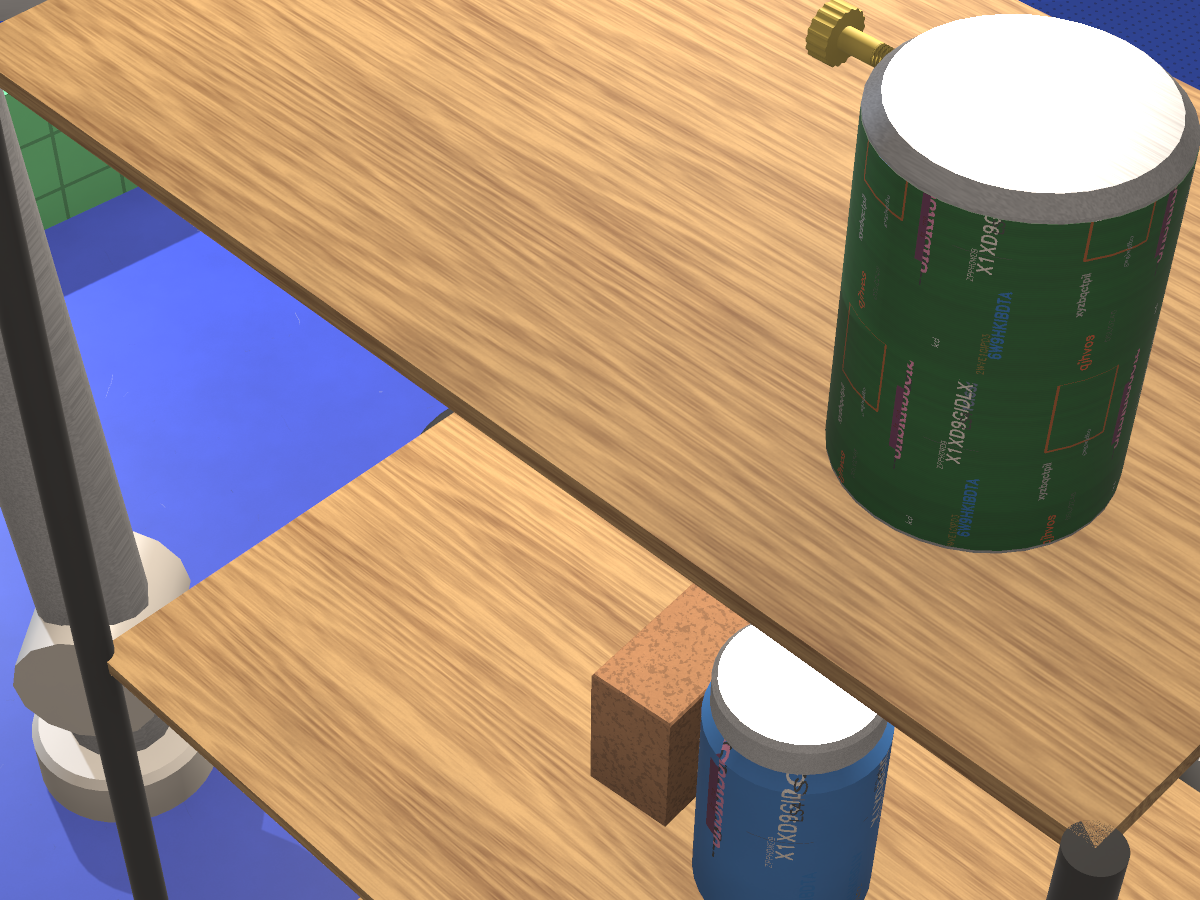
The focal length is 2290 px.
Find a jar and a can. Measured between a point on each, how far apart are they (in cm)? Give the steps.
Jar: pixel (785, 780), depth ≈ 74.6 cm
Can: pixel (1003, 277), depth ≈ 48.9 cm
Offset in the image plane ≈ 14.7 cm
Depth offset = 74.6 − 48.9 = 25.7 cm
Distance = √(offset in the image plane² + depth offset²) = √(14.7² + 25.7²) = 29.6 cm
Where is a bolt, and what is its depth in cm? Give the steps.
Position in the image: (842, 36)
Opposite edges: (817, 13), (862, 61)
Apparent span = √((862 − 817)² + (61 − 13)²) = 66 px
Real span ≈ 2.0 cm
Distance = focal length × real span / apparent span = 2290 × 2.0 / 66 = 69.4 cm
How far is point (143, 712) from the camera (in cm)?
114.5
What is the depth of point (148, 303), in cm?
150.0
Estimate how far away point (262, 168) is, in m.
0.659
